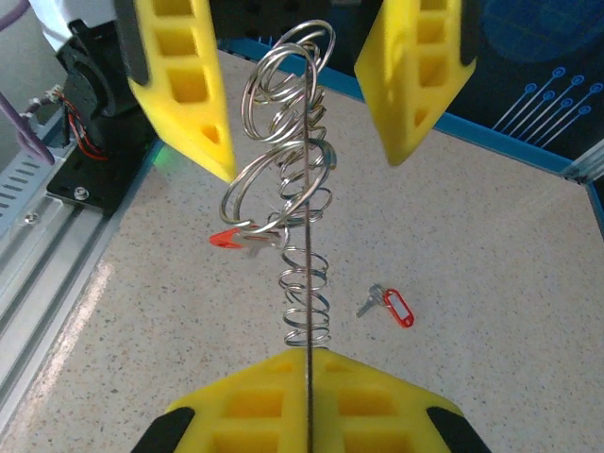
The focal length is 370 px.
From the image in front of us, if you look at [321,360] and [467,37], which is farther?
[467,37]

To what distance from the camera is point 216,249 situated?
408 mm

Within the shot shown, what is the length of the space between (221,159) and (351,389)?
74mm

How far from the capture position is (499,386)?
419 millimetres

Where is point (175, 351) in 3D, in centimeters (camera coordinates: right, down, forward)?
(-11.9, 11.3, 34.2)

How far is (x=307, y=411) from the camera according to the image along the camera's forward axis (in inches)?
2.46

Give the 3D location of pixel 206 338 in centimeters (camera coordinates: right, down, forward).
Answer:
(-9.4, 10.4, 35.7)

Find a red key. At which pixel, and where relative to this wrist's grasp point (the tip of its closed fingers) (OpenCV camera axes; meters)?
[392, 306], offset (0.101, 0.053, 0.334)

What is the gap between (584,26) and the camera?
0.542m

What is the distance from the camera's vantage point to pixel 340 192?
50.1 cm

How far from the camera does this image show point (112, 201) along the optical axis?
0.389 metres

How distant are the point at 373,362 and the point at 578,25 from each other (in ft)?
1.885

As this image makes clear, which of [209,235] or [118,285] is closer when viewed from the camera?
[118,285]

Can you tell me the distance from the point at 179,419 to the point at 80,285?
346 millimetres

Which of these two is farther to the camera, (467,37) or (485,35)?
(485,35)

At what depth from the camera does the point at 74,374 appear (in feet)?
1.020

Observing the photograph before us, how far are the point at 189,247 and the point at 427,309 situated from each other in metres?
0.287

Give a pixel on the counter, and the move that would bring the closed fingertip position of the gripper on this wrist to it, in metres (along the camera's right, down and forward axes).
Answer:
[491, 245], offset (0.270, -0.012, 0.439)

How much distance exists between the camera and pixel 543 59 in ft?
1.935
